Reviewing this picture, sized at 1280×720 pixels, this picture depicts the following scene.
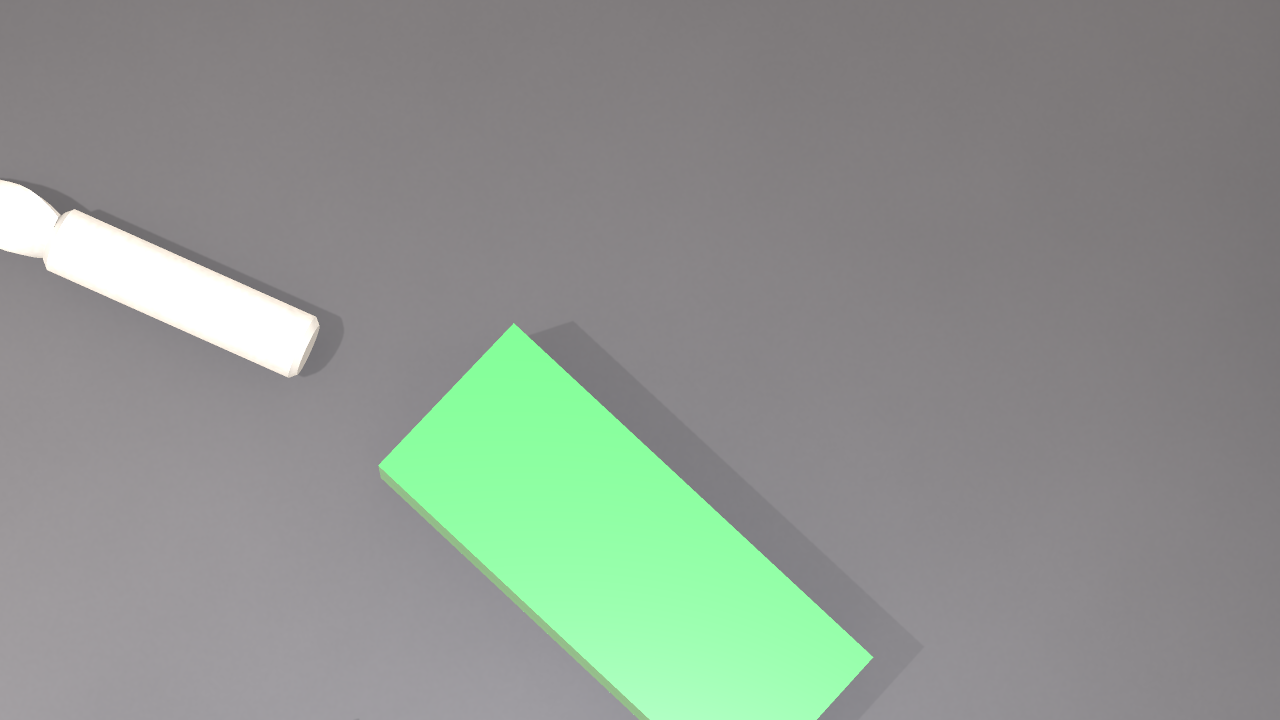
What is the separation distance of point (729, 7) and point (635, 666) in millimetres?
95

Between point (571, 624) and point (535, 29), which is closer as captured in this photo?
point (571, 624)

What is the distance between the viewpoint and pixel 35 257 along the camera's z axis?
40.6cm

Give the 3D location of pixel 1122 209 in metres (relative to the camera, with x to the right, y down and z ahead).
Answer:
(0.068, -0.021, 0.419)

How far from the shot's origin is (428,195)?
41.3 cm

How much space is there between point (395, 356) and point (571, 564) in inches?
1.62

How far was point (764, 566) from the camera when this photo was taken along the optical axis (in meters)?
0.392

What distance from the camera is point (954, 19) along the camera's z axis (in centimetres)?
42.1

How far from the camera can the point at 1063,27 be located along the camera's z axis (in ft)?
1.384

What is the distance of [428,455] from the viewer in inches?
15.41

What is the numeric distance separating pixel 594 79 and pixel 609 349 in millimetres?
38

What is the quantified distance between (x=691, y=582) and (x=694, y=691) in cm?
1.4

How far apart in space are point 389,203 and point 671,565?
6.6cm

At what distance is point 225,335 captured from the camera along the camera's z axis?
0.400 meters

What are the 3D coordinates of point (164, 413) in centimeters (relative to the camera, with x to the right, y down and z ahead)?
(-6.5, 0.7, 40.6)

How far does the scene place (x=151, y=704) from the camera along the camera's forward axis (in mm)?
400

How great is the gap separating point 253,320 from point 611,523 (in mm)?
56

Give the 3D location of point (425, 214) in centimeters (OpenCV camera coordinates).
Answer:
(-3.0, -2.0, 41.2)

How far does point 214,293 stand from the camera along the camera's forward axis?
0.400m

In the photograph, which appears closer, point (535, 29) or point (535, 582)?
point (535, 582)
